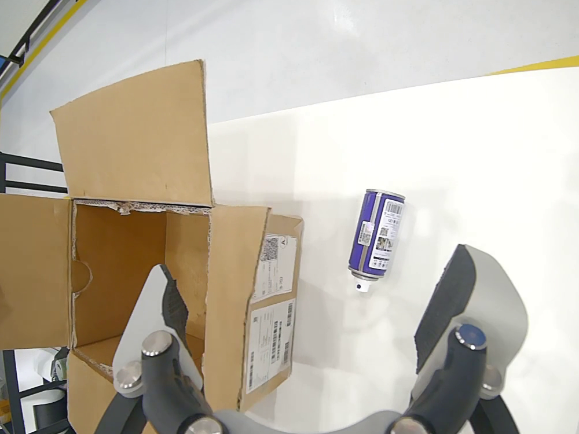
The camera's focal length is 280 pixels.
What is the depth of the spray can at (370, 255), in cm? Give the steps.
Real span ≈ 11.8 cm
Edge pixels: (362, 291), (386, 192)
Apparent span = √((386 - 362)² + (291 - 192)²) = 102 px
Depth = focal length · real span / apparent span = 280 · 11.8 / 102 = 32.4 cm
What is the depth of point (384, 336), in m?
0.340
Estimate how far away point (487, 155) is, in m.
0.290
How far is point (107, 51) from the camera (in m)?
1.746
